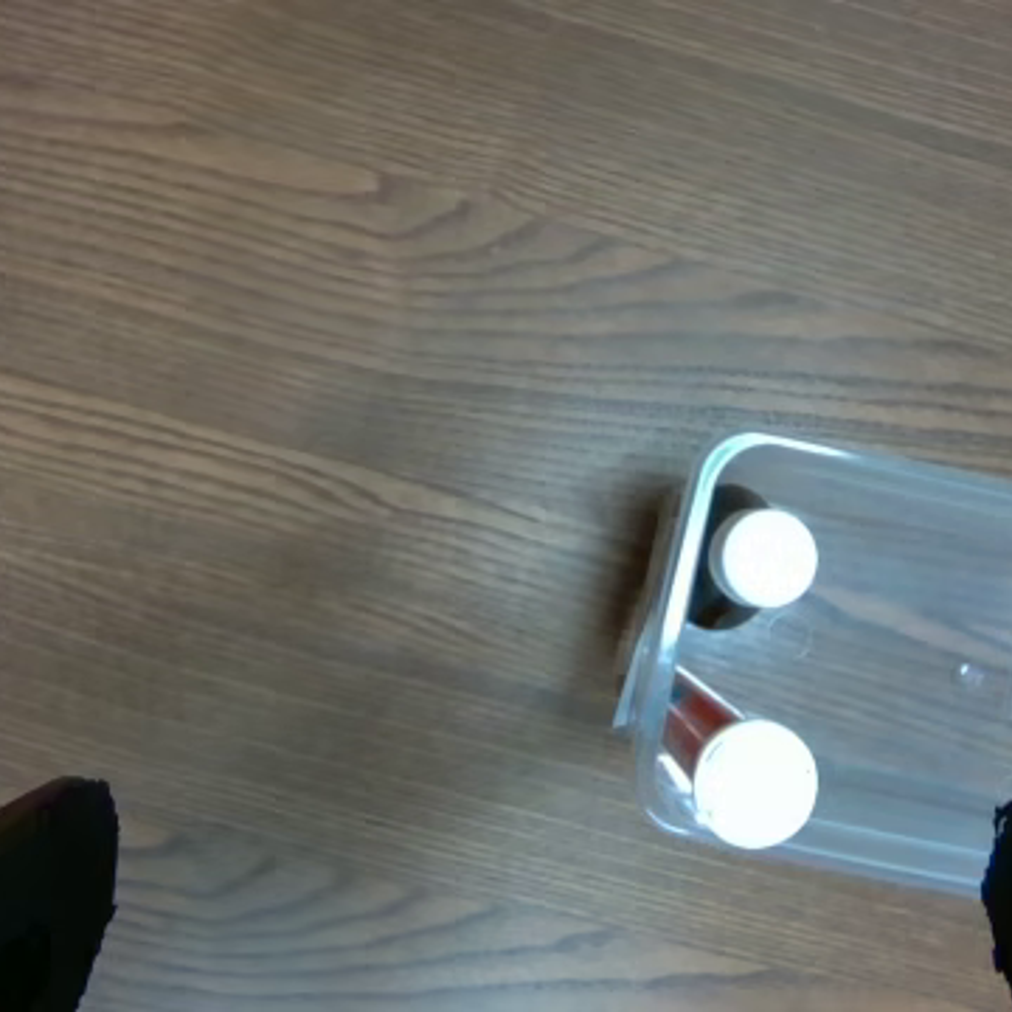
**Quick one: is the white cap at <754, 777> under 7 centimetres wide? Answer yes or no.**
yes

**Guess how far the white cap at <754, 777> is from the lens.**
24.6 centimetres

